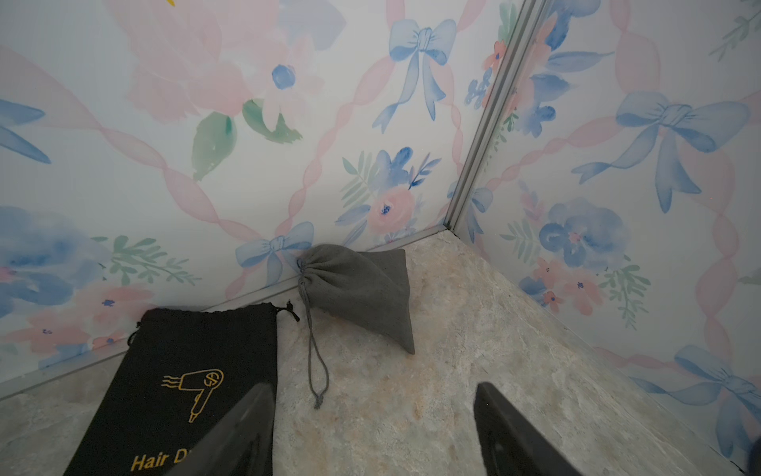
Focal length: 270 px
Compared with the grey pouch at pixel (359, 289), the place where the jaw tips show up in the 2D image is lower.
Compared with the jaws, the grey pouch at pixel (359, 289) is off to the left.
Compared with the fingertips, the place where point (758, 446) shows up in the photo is lower.
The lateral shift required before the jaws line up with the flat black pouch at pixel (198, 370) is 0.247 metres to the left.
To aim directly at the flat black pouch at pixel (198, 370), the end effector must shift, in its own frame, down.
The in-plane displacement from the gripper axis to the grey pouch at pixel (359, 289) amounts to 0.026 metres to the left and 0.171 metres down.
